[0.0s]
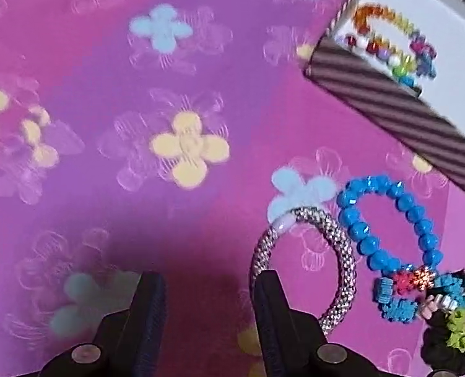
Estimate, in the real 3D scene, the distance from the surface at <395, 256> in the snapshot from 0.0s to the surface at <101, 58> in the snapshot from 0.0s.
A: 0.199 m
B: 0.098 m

A: 0.199 m

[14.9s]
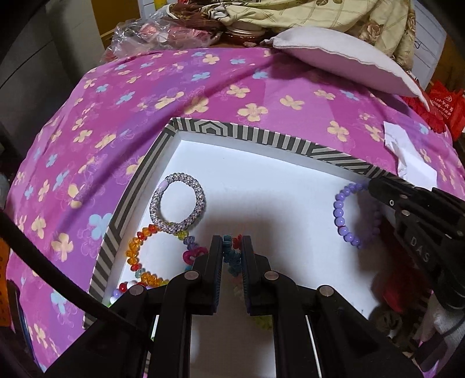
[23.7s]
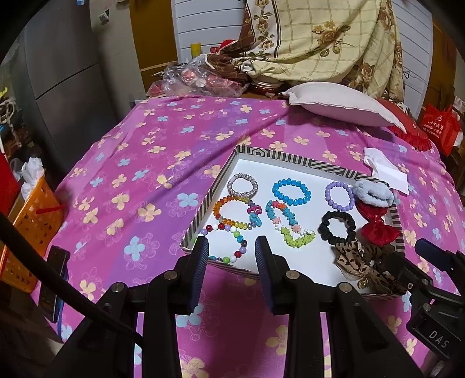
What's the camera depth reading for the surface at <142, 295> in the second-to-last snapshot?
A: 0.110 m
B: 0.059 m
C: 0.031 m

B: 0.059 m

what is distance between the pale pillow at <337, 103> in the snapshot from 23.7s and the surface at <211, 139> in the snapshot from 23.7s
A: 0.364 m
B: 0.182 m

A: 0.364 m

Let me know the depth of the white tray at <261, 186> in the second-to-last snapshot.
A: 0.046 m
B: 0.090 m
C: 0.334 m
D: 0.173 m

D: 0.173 m

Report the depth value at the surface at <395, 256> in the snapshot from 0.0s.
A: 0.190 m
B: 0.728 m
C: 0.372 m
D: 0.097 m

A: 0.190 m

